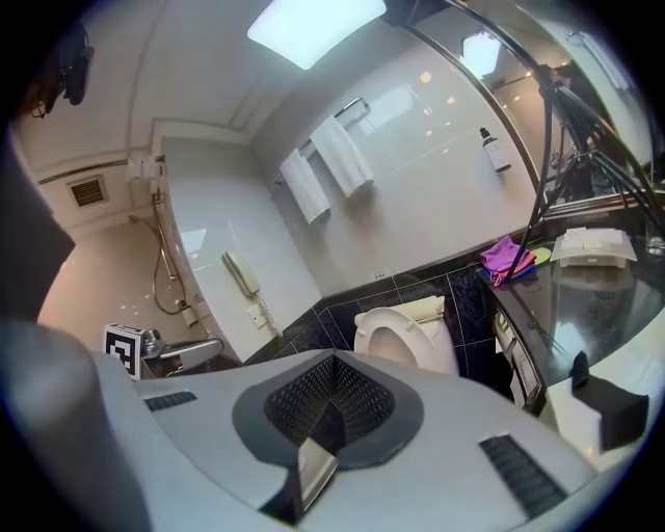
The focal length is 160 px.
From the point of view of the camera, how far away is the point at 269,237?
31.70 inches

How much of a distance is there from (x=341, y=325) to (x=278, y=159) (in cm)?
109.1

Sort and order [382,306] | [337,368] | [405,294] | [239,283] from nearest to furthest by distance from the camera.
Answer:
[337,368], [239,283], [405,294], [382,306]

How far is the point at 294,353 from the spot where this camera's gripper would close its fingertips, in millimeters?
711

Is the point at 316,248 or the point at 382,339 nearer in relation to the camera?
the point at 382,339

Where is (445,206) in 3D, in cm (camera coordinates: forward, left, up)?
(49.8, -42.2, 24.9)

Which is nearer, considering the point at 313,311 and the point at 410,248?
the point at 410,248

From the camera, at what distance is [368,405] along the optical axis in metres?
0.069

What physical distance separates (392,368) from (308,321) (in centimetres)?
80.2

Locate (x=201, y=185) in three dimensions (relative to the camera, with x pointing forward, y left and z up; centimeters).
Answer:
(56.1, 63.7, 41.4)

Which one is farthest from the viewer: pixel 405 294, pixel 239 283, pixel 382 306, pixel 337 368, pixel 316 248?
pixel 316 248

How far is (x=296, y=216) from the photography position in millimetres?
856

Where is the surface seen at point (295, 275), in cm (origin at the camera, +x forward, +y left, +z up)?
(86.8, 21.7, -2.3)

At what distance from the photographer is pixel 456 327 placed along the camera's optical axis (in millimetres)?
615

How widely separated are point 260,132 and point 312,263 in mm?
946

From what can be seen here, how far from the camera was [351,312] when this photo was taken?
896 mm

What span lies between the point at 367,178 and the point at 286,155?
22.03 inches

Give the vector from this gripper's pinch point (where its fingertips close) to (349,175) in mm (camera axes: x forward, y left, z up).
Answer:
(437, -66, 424)

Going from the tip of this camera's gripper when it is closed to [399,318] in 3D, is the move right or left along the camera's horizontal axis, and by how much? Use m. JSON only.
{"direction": "right", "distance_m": 0.250}

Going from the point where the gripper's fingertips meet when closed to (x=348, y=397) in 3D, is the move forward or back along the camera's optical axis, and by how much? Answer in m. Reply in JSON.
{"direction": "back", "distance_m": 0.022}

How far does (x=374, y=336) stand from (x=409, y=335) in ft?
0.496

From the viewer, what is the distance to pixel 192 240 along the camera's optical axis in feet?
1.633

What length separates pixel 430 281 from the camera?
0.620m

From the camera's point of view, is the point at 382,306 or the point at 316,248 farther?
the point at 316,248

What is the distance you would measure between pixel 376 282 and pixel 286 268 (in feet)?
1.576

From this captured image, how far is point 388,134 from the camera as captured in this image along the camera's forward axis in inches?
19.50

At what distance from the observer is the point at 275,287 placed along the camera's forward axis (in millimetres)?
747
